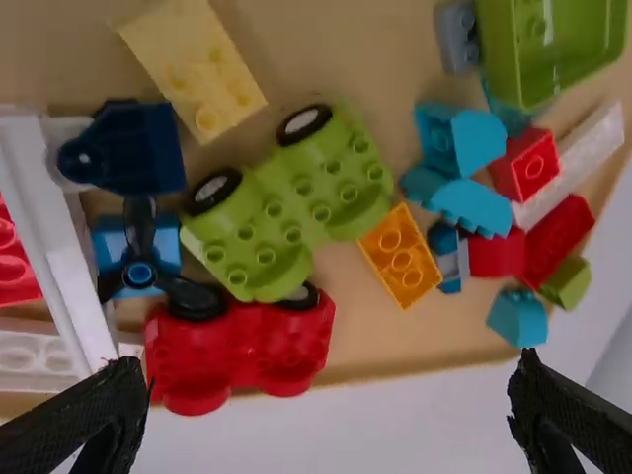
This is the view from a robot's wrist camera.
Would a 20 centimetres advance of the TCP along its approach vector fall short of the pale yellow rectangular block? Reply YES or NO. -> NO
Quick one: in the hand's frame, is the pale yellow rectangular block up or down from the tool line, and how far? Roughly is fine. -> 7 centimetres up
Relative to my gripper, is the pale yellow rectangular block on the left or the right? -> Left
